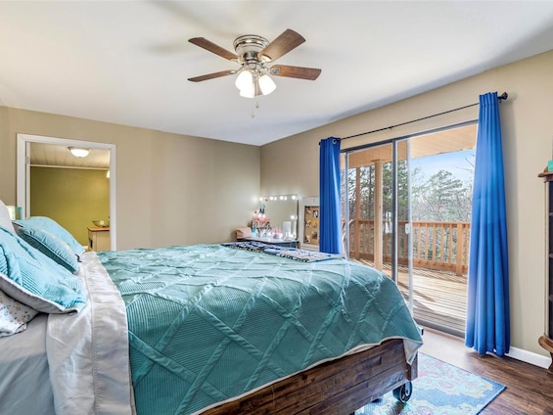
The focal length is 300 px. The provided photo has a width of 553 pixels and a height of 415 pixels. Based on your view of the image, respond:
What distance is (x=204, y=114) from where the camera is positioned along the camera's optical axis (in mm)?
3939

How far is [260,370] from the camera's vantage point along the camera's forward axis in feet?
4.37

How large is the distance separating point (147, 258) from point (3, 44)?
1.99m

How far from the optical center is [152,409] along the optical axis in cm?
105

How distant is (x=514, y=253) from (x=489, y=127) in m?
1.12

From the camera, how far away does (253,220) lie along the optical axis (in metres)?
5.66

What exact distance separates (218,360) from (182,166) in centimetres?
419

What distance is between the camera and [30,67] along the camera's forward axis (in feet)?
8.66

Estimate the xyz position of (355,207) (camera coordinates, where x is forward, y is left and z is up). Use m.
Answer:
(4.29, -1.15, -0.01)

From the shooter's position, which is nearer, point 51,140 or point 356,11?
point 356,11

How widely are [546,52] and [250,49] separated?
2.38m

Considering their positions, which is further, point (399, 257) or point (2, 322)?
point (399, 257)

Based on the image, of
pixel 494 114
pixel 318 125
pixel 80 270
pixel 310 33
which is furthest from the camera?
pixel 318 125

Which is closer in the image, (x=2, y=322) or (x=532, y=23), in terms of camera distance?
(x=2, y=322)

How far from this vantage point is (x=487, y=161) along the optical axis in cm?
261

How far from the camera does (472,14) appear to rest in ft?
6.33

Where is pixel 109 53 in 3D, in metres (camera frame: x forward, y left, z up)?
(2.40, 1.36, 1.25)

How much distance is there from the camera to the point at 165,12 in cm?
191

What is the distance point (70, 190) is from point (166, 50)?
695 centimetres

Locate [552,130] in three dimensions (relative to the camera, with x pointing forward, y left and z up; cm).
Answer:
(236, -220, 61)

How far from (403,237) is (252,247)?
187 centimetres

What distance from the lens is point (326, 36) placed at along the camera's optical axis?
219 centimetres

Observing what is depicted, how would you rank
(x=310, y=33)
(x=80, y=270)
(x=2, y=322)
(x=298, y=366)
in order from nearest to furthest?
(x=2, y=322) → (x=298, y=366) → (x=80, y=270) → (x=310, y=33)
